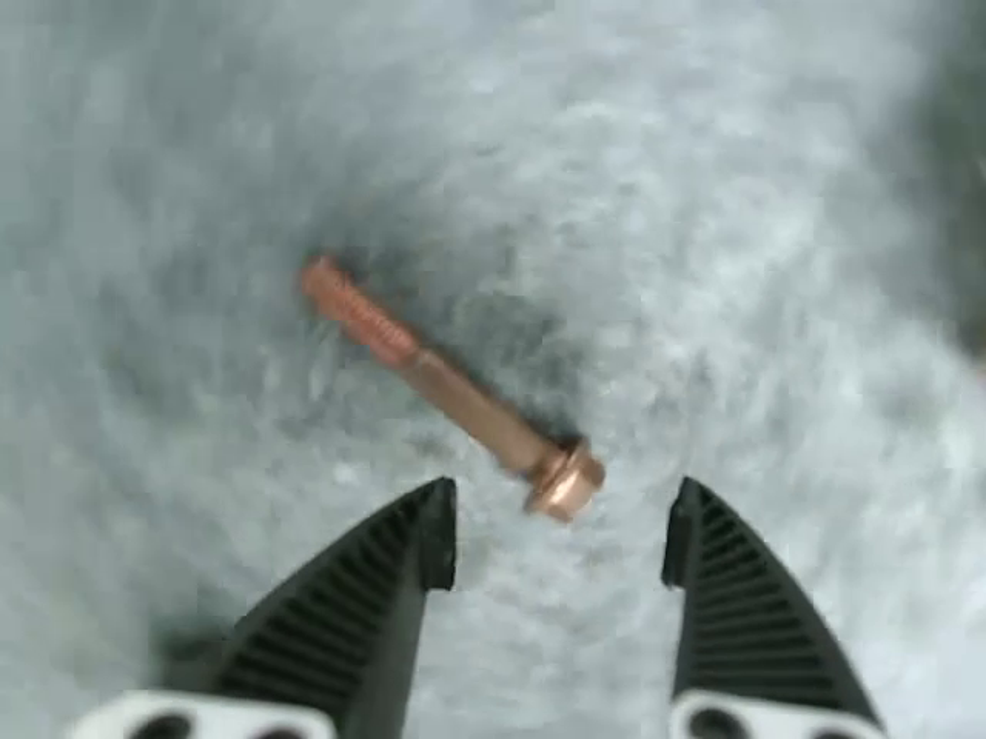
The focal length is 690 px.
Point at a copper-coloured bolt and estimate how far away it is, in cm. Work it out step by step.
Position in the image: (439, 387)
Edges: (322, 255), (586, 502)
Size in the image = sqrt((586 - 322)^2 + (502 - 255)^2) = 362 px
True size: about 7.7 cm
Distance = focal length * true size / size in the image = 690 * 7.7 / 362 = 14.7 cm
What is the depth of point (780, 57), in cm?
13.1
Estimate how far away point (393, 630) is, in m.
0.092
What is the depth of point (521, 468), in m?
0.150
